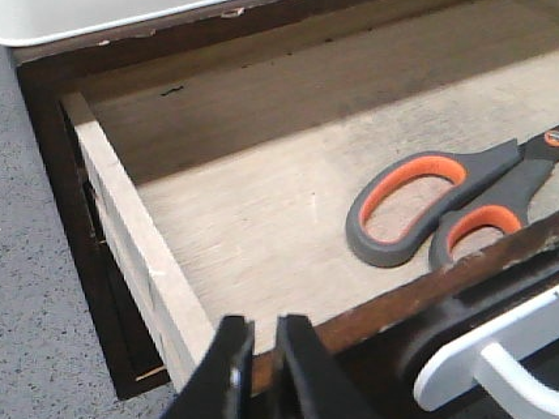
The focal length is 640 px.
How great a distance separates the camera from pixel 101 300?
305 mm

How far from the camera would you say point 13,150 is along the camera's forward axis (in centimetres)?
53.7

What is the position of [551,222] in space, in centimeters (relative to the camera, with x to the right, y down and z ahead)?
(7.8, 0.4, 18.8)

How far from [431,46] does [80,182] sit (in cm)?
24.4

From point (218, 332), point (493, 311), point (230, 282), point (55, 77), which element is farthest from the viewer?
point (230, 282)

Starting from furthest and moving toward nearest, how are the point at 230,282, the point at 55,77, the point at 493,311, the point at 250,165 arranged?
the point at 250,165 > the point at 230,282 > the point at 55,77 > the point at 493,311

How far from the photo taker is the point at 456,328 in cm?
18.5

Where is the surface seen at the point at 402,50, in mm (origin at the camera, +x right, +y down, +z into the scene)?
(77, -100, 401)

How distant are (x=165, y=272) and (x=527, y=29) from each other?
31.9 centimetres

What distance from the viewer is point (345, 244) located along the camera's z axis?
290 millimetres

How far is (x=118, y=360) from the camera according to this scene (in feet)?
1.108

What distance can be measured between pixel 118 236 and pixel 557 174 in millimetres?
213

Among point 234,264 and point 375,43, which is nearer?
point 234,264

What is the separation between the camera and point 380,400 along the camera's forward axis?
18.6cm

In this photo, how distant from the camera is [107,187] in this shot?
0.227m

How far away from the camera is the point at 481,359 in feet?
0.632

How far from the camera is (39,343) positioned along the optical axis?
15.39 inches

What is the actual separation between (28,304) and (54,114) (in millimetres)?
213

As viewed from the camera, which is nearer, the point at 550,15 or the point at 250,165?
the point at 250,165

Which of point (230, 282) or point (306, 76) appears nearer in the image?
point (230, 282)

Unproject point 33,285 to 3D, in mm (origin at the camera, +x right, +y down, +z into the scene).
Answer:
(-162, 50, 425)

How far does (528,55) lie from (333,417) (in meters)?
0.363

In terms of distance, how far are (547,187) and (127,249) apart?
8.00 inches
